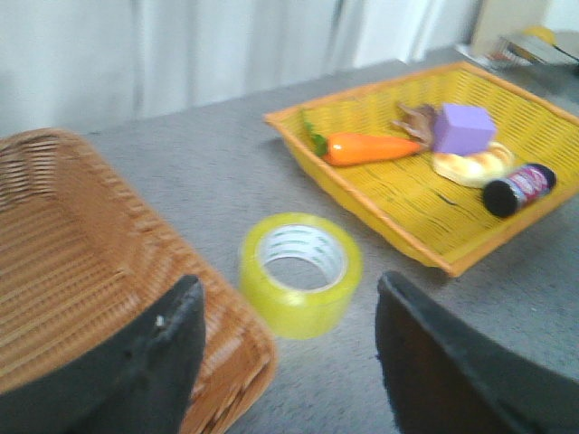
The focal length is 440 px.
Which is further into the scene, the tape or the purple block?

The purple block

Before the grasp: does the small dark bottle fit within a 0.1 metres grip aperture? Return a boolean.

True

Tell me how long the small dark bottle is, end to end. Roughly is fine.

0.09 metres

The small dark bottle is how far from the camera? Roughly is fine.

0.52 metres

